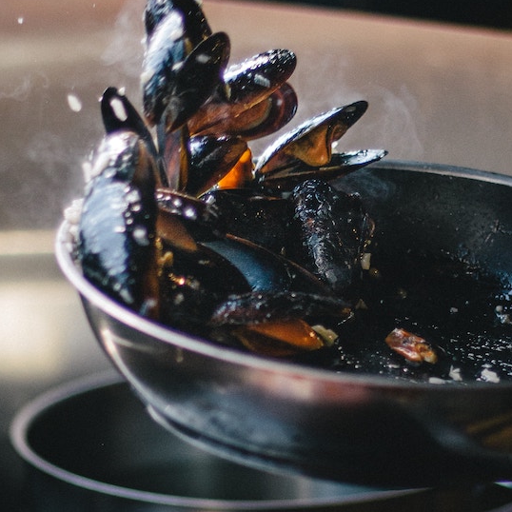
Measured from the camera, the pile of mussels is 22 inches away.
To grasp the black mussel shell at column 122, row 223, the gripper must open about 1 inch.
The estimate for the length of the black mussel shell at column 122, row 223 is 3 inches.
